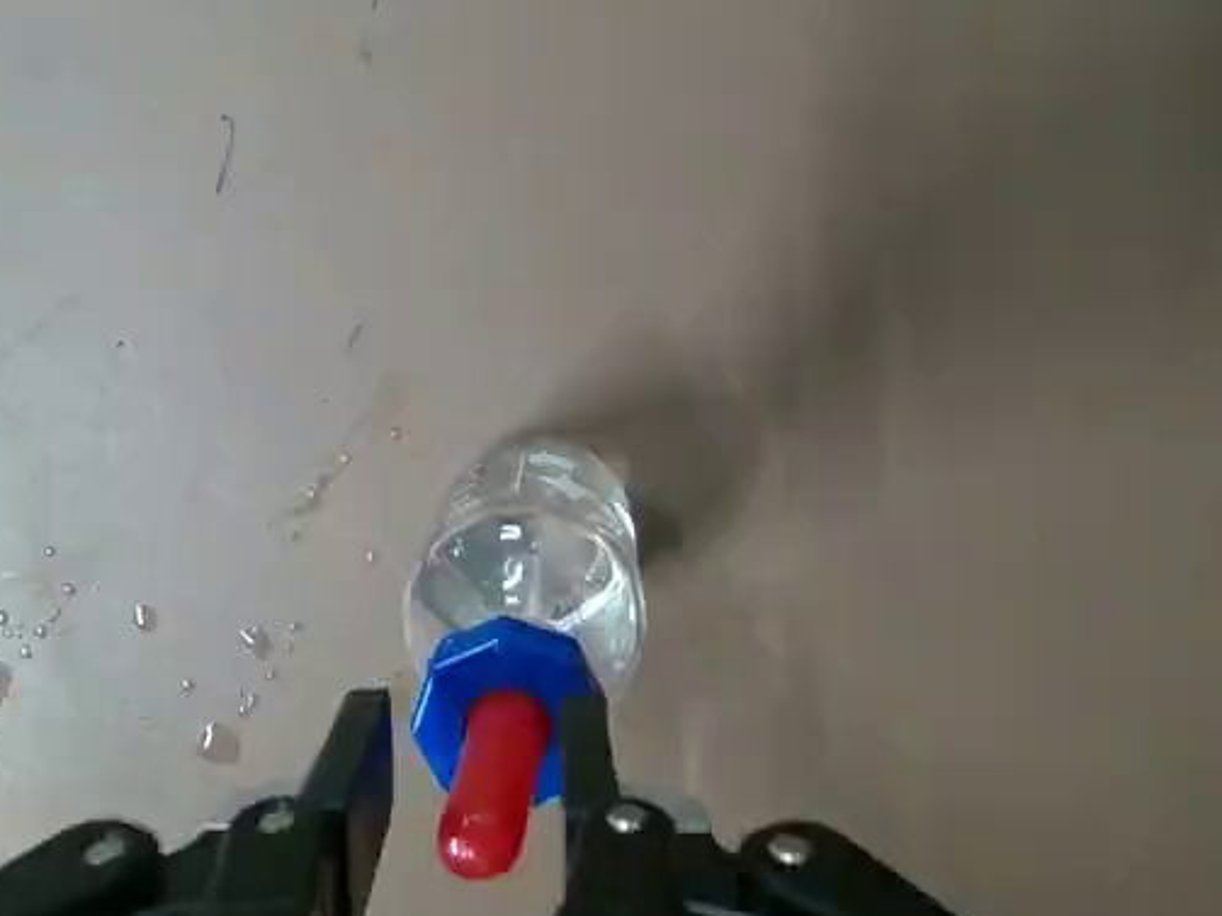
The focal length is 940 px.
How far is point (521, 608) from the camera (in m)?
0.185
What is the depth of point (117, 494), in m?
0.277
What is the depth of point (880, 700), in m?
0.284
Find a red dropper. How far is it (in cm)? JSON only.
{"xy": [487, 812], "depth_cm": 14.2}
